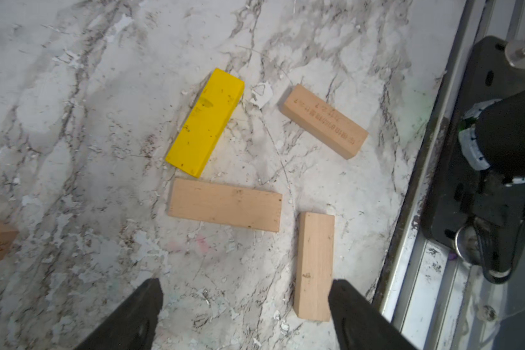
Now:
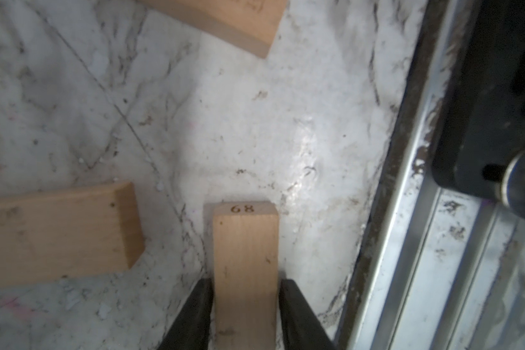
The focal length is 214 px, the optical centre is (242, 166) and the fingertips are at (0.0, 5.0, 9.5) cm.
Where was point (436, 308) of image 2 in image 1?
[428, 314]
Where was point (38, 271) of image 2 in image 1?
[239, 220]
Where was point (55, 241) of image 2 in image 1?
[251, 209]
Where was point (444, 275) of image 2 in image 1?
[431, 293]
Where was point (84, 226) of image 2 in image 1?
[265, 205]
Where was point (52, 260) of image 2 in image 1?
[246, 217]
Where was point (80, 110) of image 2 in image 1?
[266, 159]
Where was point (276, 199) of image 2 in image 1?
[343, 223]
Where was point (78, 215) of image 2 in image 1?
[264, 200]
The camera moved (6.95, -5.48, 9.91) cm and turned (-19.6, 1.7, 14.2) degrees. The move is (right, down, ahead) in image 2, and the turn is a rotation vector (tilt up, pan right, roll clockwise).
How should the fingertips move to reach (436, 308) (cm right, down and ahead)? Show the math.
In image 1: (428, 314)
Lens distortion: small
Corrected for the turn = (428, 314) rotated by (19.6, -1.7, -14.2) degrees = (414, 182)
Shift in y = 182 - 308 = -126 px
Pixels from centre = 182 - 166 = 16 px
Depth = (focal length * move down - pixels from centre * move ahead) / shift = (214 * (-5.48) - 16 * 9.91) / (-126) = (-1172.72 - 158.56) / (-126) = -1331.28 / (-126) = 10.6 cm
Right of the camera ~ 9.6 cm
Down from the camera ~ 6.6 cm
From the fingertips = (right, down, depth) - fingertips = (9.6, 6.6, 10.6) - (0.0, 5.0, 9.5) = (9.6, 1.6, 1.1) cm
Is that point where the fingertips would close? no
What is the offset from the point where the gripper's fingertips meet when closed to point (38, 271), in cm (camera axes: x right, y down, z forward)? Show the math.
In image 1: (239, 220)
Lens distortion: small
Corrected for the turn = (239, 220) rotated by (19.6, -1.7, -14.2) degrees = (237, 146)
Shift in x = 237 - 38 = 199 px
Pixels from centre = 237 - 242 = -5 px
Depth = (focal length * move right - pixels from centre * move ahead) / shift = (214 * 6.95 - (-5) * 9.91) / 199 = (1487.3 - (-49.55)) / 199 = 1536.85 / 199 = 7.7 cm
Right of the camera ~ -7.4 cm
Down from the camera ~ 3.5 cm
From the fingertips = (right, down, depth) - fingertips = (-7.4, 3.5, 7.7) - (0.0, 5.0, 9.5) = (-7.4, -1.5, -1.8) cm
Is that point where the fingertips would close? no
